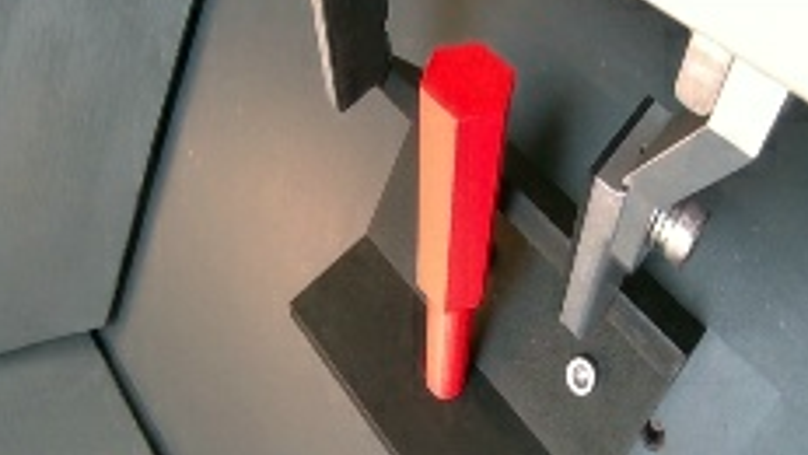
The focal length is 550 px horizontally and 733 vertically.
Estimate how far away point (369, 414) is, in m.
0.195
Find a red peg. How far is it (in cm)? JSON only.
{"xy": [466, 89], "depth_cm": 12.2}
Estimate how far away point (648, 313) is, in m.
0.138
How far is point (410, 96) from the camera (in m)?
0.169
